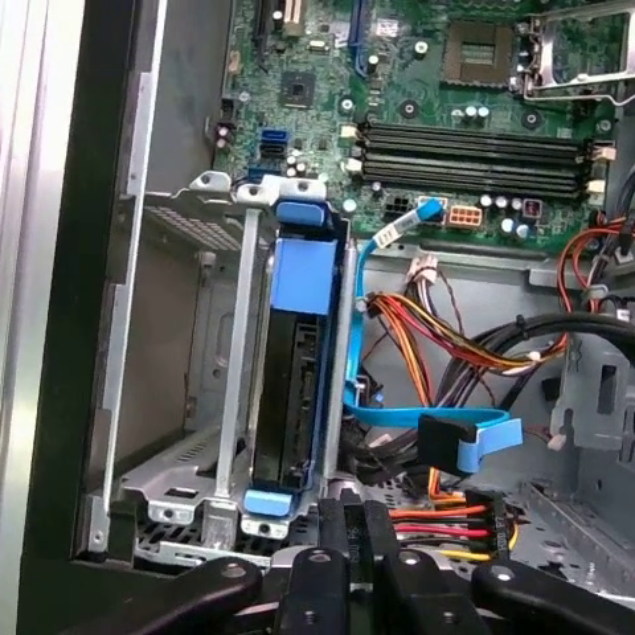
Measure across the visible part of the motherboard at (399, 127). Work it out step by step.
True size ≈ 24.7 cm
Edges: (213, 127), (613, 127)
Size in pixels = 613 - 213 = 400 px
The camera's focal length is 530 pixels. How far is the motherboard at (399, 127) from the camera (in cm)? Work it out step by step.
Depth = focal length * true size / size in pixels = 530 * 24.7 / 400 = 32.7 cm
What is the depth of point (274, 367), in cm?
19.5
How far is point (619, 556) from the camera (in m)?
0.221
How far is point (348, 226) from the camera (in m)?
0.201
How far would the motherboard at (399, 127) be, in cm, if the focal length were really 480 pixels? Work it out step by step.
Depth = focal length * true size / size in pixels = 480 * 24.7 / 400 = 29.6 cm
